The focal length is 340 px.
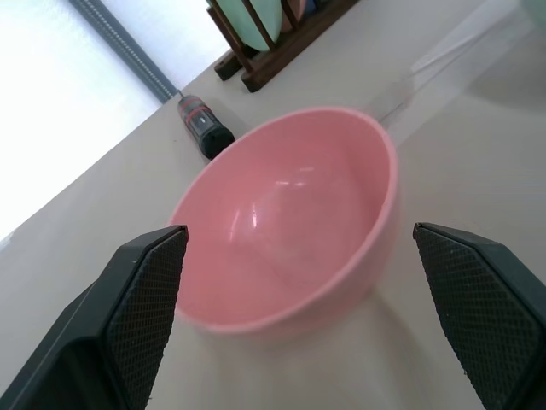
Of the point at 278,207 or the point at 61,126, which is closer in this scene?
the point at 278,207

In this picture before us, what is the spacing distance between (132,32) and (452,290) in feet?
2.770

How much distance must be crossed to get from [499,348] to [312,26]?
45.6 cm

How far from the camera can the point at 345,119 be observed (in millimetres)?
202

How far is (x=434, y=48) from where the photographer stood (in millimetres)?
290

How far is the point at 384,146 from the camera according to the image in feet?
0.555

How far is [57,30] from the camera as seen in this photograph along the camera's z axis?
0.667 m

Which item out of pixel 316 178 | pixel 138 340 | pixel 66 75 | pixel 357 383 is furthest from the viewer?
pixel 66 75

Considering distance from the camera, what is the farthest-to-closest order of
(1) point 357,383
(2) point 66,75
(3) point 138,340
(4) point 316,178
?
(2) point 66,75, (4) point 316,178, (1) point 357,383, (3) point 138,340

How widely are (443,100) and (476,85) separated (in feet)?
0.074

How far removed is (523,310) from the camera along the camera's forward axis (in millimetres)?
60

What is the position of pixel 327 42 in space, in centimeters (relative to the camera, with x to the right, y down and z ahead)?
(6.8, -21.0, 42.4)

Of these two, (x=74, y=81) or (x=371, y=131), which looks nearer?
(x=371, y=131)

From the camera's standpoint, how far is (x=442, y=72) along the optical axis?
264mm

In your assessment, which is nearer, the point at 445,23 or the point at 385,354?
the point at 385,354

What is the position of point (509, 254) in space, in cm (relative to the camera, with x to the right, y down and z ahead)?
(5.2, 1.0, 7.3)

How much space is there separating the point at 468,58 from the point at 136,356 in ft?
0.980

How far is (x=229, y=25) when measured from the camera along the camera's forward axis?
417 millimetres

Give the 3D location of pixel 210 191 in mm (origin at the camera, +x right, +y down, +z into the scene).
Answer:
(-45, -11, 238)

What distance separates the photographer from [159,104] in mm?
799

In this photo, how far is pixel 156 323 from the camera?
0.076 m

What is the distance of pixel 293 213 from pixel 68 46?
28.33 inches

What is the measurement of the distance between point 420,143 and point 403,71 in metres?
0.102
